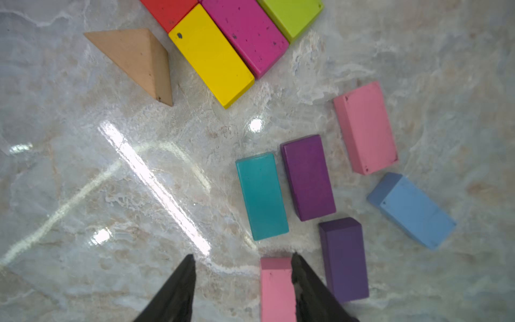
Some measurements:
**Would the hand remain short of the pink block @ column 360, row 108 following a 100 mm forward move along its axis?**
no

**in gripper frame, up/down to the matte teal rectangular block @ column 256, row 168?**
21 mm up

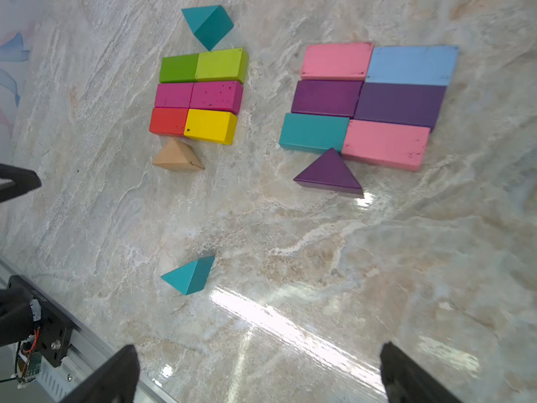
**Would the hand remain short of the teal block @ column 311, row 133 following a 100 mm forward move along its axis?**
yes

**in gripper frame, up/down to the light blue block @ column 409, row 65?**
101 mm up

